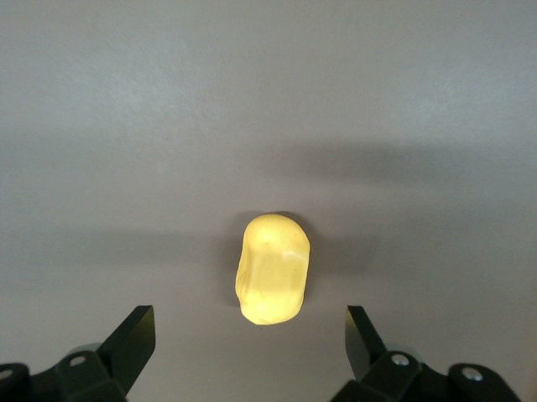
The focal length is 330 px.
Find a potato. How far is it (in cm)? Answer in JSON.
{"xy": [273, 269], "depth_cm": 22.7}
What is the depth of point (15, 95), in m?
0.239
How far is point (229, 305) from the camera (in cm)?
27.7
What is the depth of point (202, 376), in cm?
29.3
